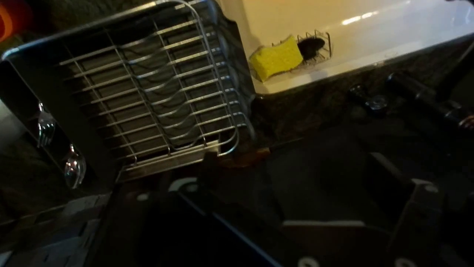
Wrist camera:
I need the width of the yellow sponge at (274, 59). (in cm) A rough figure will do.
7 cm
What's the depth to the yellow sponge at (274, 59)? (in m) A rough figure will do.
0.67 m
